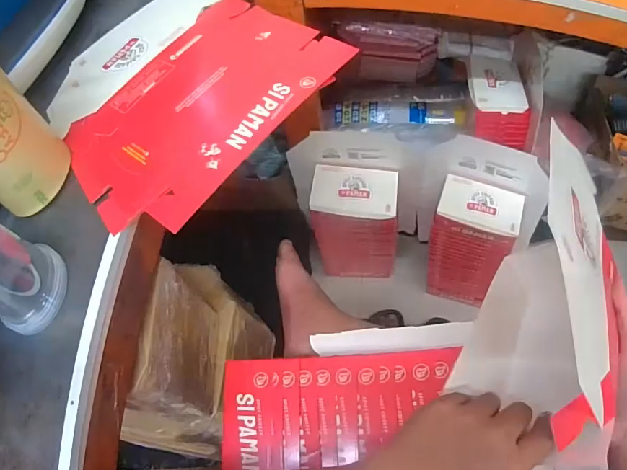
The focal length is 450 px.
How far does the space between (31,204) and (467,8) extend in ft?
2.090

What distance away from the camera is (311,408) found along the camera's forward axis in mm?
439

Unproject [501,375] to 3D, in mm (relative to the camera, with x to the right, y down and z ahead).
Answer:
(170, 128, 366)

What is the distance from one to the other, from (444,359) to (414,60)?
0.986m

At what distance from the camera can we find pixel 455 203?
875mm

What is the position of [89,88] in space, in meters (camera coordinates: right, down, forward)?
(-0.298, -0.193, 0.513)

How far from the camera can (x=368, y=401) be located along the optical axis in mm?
428

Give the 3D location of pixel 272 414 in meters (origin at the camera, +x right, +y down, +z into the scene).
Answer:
(-0.047, 0.189, 0.445)

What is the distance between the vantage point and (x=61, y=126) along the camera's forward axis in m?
0.490

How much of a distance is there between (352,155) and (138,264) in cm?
57.3

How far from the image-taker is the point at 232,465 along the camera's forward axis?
428mm

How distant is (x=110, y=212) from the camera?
41.1 cm

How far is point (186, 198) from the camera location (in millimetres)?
404

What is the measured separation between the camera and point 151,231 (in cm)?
45.9

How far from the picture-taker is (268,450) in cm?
42.8

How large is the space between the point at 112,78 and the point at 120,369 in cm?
35.6

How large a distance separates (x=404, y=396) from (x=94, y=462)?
313mm
